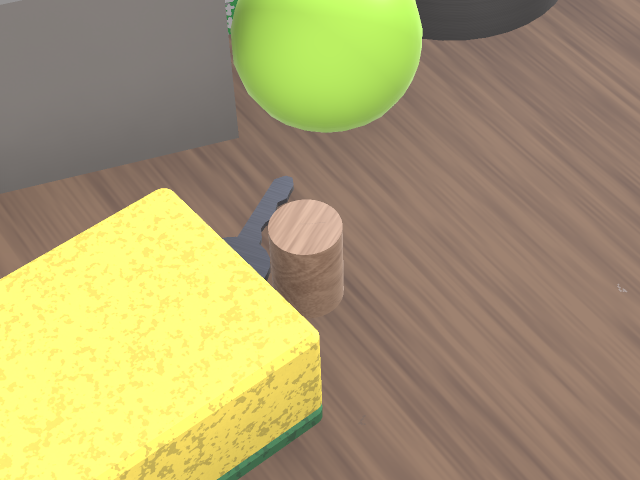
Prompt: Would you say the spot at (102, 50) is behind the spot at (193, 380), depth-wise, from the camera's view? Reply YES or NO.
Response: YES.

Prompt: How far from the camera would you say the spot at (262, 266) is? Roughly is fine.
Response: ~16 inches.

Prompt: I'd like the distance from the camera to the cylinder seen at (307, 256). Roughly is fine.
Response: ~14 inches.

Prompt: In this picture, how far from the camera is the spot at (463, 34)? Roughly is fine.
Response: ~19 inches.

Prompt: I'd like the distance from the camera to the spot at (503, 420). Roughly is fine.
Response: ~14 inches.

